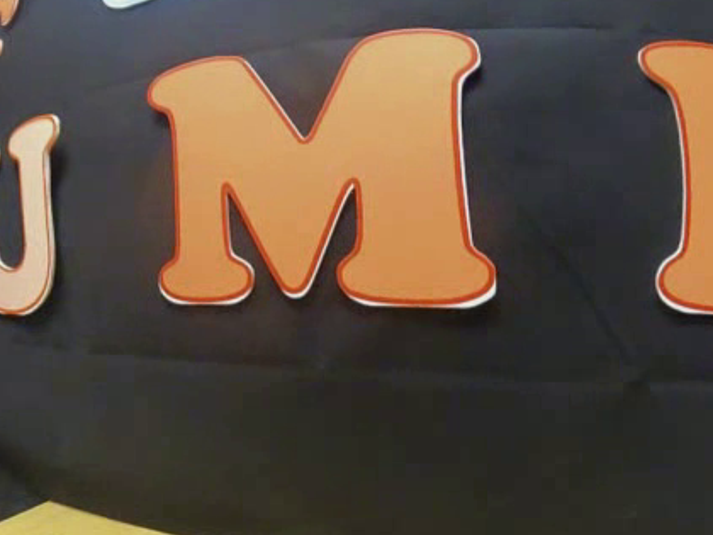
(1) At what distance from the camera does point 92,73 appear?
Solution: Close to 62.6cm.
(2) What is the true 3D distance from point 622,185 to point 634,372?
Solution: Straight line: 19.2cm.
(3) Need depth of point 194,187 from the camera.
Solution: It's about 57.0cm away.
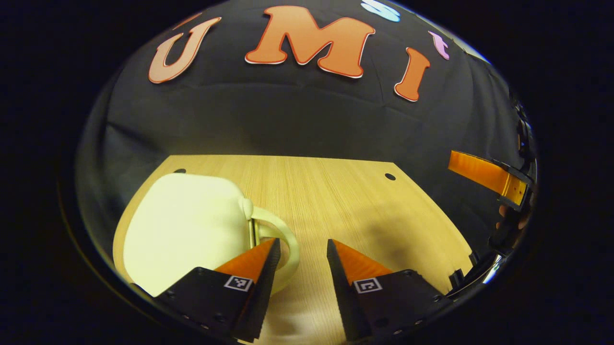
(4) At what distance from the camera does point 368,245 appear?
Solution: Close to 33.3cm.
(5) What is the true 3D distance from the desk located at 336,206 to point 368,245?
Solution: Straight line: 16.3cm.
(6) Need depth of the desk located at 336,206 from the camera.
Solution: It's about 44.1cm away.
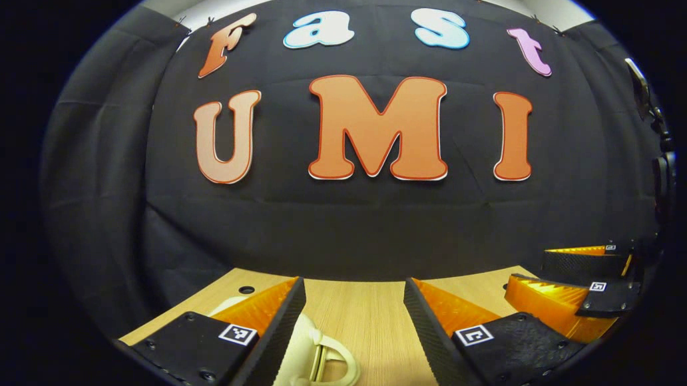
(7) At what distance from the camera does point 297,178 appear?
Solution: Close to 57.3cm.
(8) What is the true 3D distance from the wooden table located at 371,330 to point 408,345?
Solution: Straight line: 10.9cm.
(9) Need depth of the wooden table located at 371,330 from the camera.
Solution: It's about 42.5cm away.
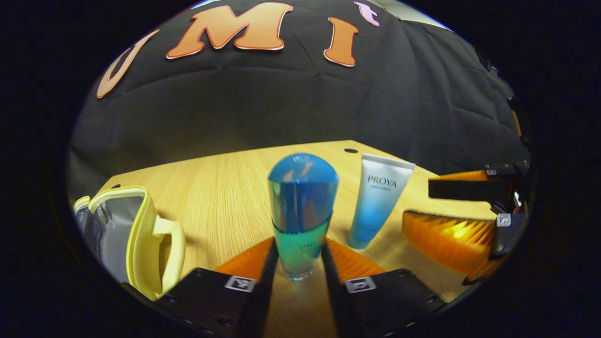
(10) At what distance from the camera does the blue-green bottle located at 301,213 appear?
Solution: Close to 8.2cm.
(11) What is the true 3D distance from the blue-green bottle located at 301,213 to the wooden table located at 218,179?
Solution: Straight line: 31.8cm.
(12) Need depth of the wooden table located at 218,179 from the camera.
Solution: It's about 33.4cm away.
